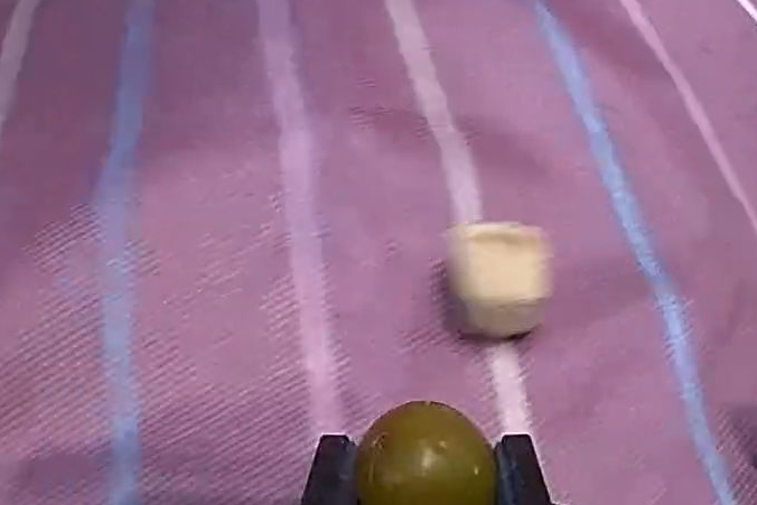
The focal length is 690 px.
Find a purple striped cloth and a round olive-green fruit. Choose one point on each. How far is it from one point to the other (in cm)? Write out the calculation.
Purple striped cloth: at (94, 106), depth ≈ 16.8 cm
Round olive-green fruit: at (427, 476), depth ≈ 10.7 cm
Gap in the image plane ≈ 12.0 cm
Depth gap = 16.8 - 10.7 = 6.1 cm
Distance = √(gap in the image plane² + depth gap²) = √(12.0² + 6.1²) = 13.5 cm
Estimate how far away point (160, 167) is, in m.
0.16
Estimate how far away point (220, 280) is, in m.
0.15
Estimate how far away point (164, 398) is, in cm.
13.4
